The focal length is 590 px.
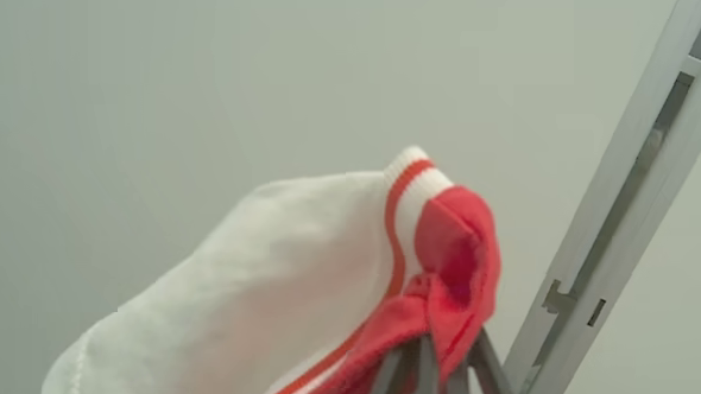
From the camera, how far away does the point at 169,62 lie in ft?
2.13

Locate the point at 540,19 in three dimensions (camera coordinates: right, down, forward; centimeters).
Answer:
(18.3, -17.0, 57.0)

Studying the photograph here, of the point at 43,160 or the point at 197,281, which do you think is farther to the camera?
the point at 43,160

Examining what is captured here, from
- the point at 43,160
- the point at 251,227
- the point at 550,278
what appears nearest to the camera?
the point at 251,227

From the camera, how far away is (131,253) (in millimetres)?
704

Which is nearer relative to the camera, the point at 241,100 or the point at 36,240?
the point at 241,100

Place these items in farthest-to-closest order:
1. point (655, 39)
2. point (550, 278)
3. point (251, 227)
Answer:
point (550, 278), point (655, 39), point (251, 227)

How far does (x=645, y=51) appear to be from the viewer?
556 millimetres

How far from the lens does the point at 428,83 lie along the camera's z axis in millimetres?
604

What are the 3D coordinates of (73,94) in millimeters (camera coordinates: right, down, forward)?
(-292, -106, 676)

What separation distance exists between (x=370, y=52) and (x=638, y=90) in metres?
0.27

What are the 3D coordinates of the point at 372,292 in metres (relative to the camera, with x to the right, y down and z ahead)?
(0.005, 0.021, 0.128)

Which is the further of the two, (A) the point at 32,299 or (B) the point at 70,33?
(A) the point at 32,299

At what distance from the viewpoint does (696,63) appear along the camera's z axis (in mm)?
550

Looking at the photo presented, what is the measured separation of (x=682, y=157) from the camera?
56.6 centimetres

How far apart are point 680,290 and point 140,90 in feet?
2.01

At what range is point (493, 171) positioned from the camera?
0.61 m

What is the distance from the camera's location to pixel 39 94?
2.242 feet

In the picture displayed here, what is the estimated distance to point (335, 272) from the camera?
0.13m

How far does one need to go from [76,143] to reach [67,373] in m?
0.58

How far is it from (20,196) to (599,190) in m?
0.65

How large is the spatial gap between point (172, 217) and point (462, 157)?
330 millimetres

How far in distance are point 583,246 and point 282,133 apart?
343mm
